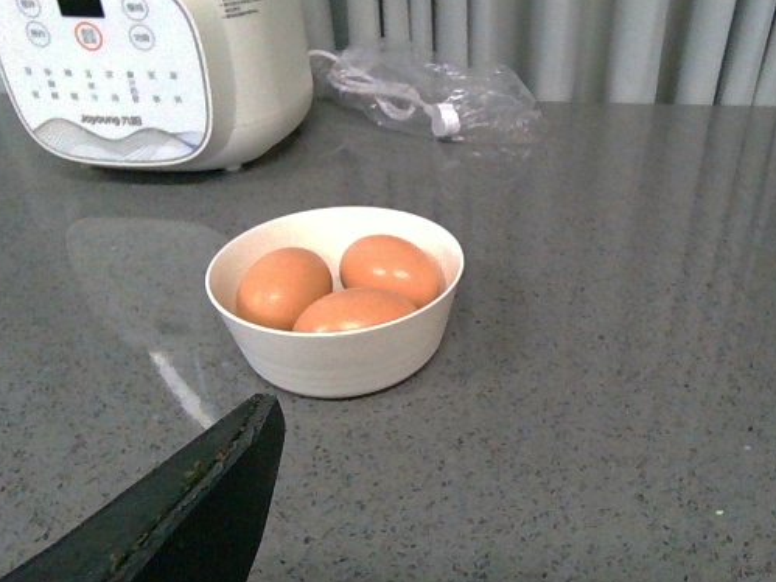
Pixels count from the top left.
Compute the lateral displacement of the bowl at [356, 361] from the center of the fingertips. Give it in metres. left 0.057m
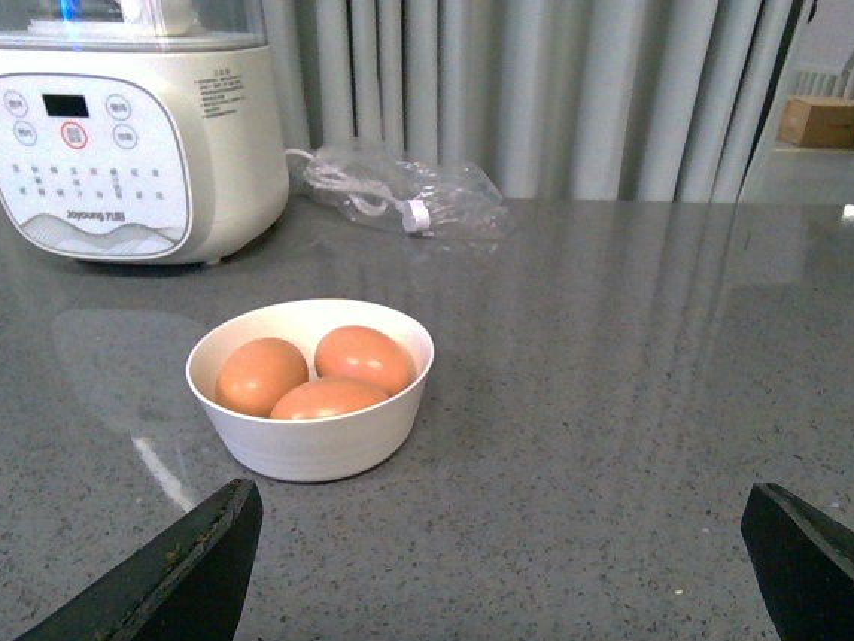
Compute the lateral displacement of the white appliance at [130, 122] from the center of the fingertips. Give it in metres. left 0.227m
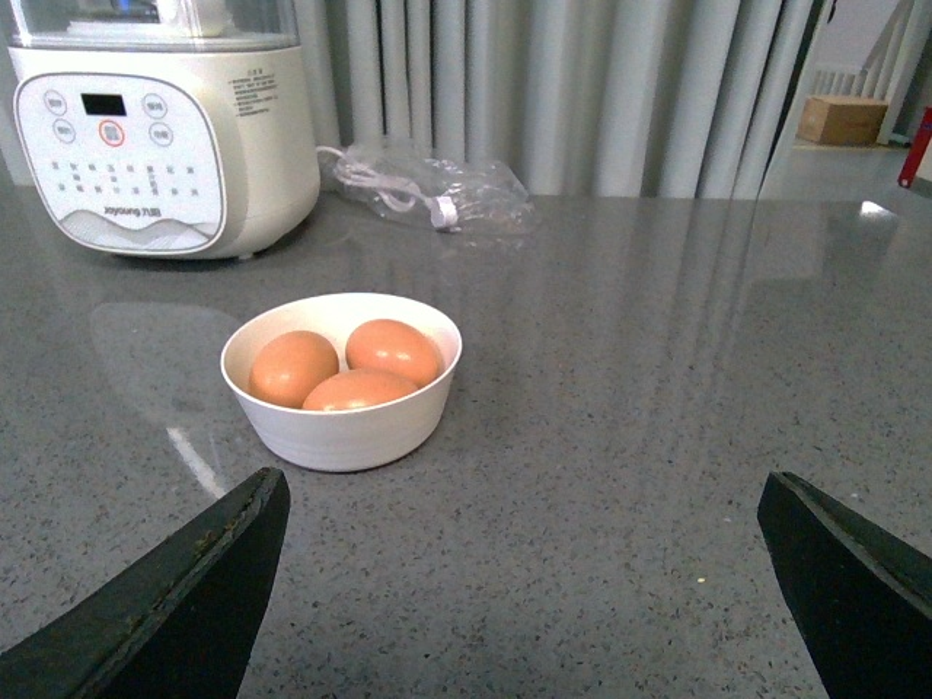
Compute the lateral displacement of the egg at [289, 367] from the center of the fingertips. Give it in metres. left 0.097m
